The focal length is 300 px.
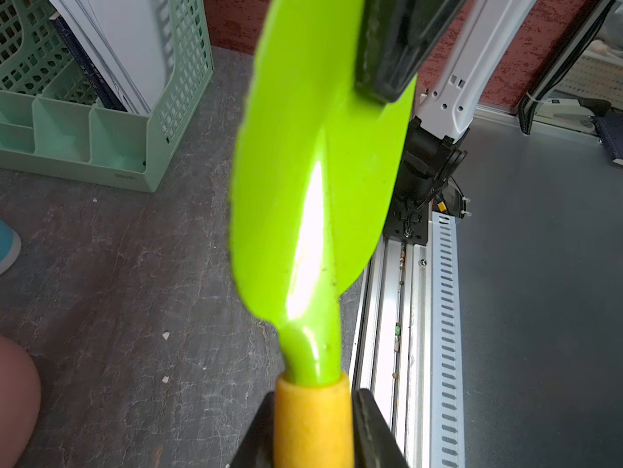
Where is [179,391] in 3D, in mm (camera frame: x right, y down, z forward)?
(-151, 169, 349)

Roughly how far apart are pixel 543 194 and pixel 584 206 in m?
0.079

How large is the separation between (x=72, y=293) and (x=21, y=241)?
0.115m

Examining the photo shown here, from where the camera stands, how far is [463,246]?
48.5cm

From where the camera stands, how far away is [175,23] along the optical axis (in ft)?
1.553

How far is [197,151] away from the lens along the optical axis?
0.540 m

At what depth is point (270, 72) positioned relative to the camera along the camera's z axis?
4.6 cm

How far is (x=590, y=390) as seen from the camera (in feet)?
1.275

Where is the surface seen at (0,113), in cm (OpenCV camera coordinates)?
(-47.4, -17.2, 46.9)

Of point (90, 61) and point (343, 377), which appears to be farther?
point (90, 61)

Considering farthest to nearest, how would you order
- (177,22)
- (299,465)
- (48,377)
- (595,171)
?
(595,171)
(177,22)
(48,377)
(299,465)

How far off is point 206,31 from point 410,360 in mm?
648

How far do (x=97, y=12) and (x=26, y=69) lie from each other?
0.739 feet

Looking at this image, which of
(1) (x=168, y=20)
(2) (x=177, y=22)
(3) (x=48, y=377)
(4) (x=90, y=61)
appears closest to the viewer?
(3) (x=48, y=377)

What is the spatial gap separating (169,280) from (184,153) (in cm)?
22.6

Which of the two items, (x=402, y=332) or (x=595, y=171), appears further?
(x=595, y=171)

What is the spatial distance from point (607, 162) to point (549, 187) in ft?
0.602

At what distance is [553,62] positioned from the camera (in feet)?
1.912

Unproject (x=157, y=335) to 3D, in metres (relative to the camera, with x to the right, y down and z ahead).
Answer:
(-0.191, 0.117, 0.378)

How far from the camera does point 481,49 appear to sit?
11.99 inches

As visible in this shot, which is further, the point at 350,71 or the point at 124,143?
the point at 124,143

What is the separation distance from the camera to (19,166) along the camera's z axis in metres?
0.472

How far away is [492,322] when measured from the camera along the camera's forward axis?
0.424 m
